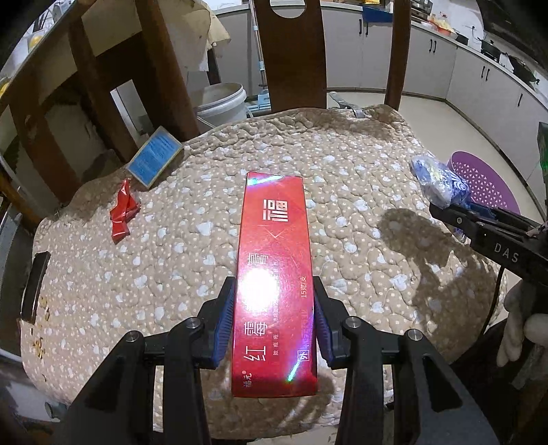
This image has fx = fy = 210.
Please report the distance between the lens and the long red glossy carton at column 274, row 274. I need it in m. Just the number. 0.104
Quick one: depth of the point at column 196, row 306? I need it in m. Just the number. 0.172
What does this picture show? A black two-jawed gripper reaches over a speckled tabletop towards a glossy red box, with a few other items around it and another robot gripper at the right.
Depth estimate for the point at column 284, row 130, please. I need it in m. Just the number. 0.312
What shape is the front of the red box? A long, narrow rectangle.
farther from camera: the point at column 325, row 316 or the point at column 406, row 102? point at column 406, row 102
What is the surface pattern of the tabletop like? It is finely speckled, with darker flecks on a light beige background.
